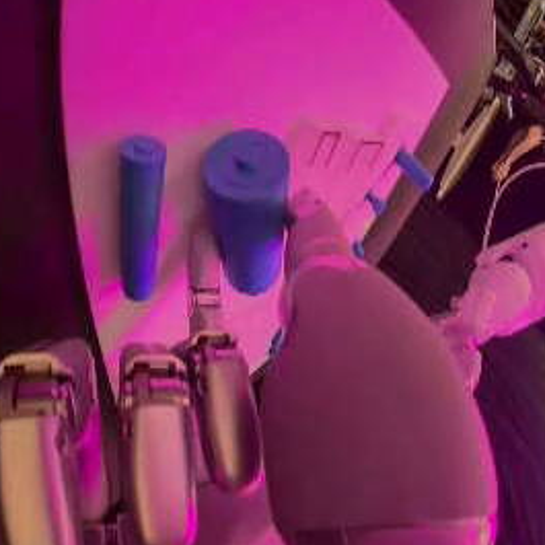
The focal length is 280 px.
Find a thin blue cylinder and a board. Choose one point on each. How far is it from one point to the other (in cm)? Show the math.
Thin blue cylinder: at (142, 212), depth ≈ 8.1 cm
Board: at (184, 9), depth ≈ 6.2 cm
Offset in the image plane ≈ 5.0 cm
Depth offset = 8.1 - 6.2 = 1.9 cm
Total distance = sqrt(offset in the image plane^2 + depth offset^2) = sqrt(5.0^2 + 1.9^2) = 5.3 cm
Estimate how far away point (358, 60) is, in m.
0.125
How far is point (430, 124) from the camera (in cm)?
29.7
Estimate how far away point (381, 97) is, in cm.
16.5
